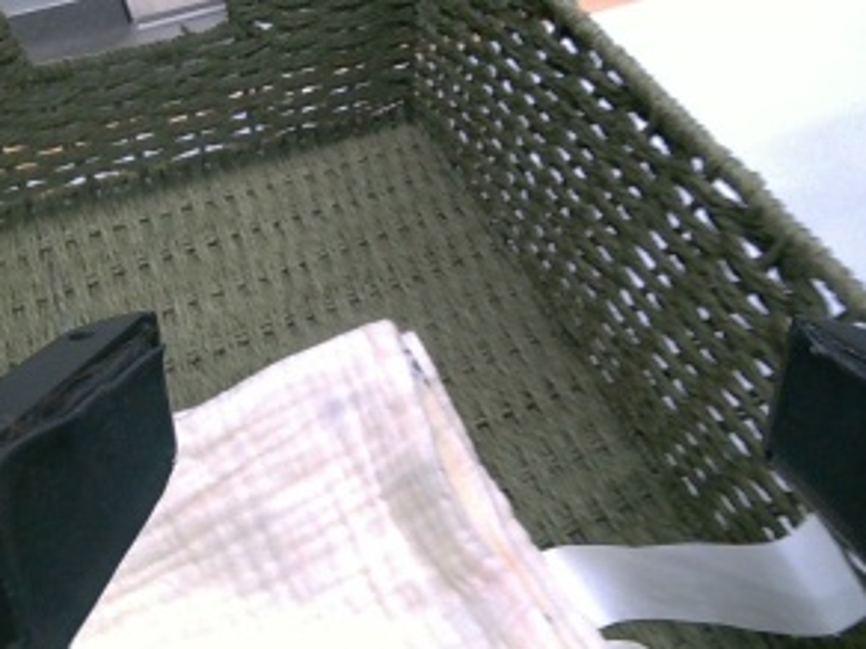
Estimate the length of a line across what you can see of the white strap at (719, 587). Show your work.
Actual size ≈ 7.7 cm
Edges: (592, 604), (851, 571)
Size in pixels = √((851 - 592)² + (604 - 571)²) = 261 px
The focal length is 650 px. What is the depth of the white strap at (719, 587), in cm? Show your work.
Depth = focal length · actual size / size in pixels = 650 · 7.7 / 261 = 19.2 cm
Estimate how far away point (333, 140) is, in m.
0.330
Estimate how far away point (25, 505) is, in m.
0.065
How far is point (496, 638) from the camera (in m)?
0.192
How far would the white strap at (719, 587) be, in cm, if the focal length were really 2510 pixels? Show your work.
Depth = focal length · actual size / size in pixels = 2510 · 7.7 / 261 = 74.0 cm
